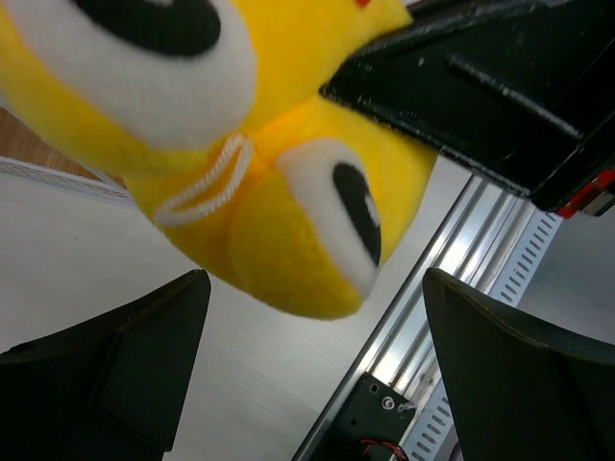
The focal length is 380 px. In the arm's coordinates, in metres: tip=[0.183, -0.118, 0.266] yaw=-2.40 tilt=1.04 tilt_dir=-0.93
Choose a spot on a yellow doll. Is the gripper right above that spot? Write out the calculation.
Yellow doll: at (188, 98)
Going straight down, the gripper lands at: (314, 279)
Error right in the picture ≈ -0.036 m
Error up in the picture ≈ 0.027 m
Picture right, in the arm's axes = (cos(yaw), sin(yaw)) = (cos(-2.40), sin(-2.40)) = (-0.737, -0.675)
Picture up, in the arm's axes = (-sin(yaw), cos(yaw)) = (0.675, -0.737)
Move = error right × picture right + error up × picture up = -0.036 × (-0.737, -0.675) + 0.027 × (0.675, -0.737) = (0.045, 0.004) m
Target = tip + move = (0.183, -0.118) + (0.045, 0.004) = (0.228, -0.114) m
Distance to move = √(0.045² + 0.004²) = 0.045 m
Lined up (within 0.02 m)? 0.045 ≥ 0.02, so no
